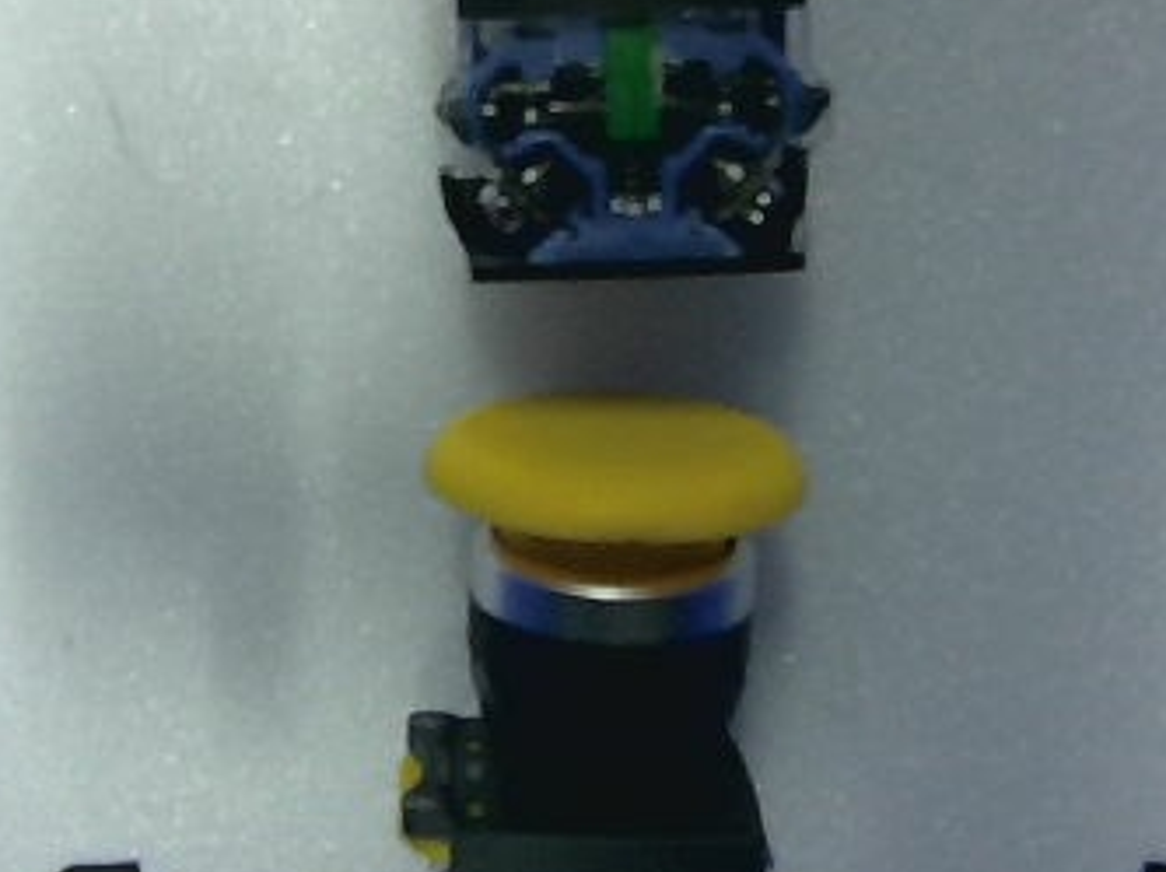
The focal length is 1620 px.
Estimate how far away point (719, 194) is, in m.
0.154
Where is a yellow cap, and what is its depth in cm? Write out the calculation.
Position in the image: (572, 467)
Edges: (428, 469), (803, 469)
Span in the image = 803 - 428 = 375 px
Actual span ≈ 3.9 cm
Depth = focal length × actual span / span in the image = 1620 × 3.9 / 375 = 16.8 cm
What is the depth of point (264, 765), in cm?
19.3
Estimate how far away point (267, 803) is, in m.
0.194
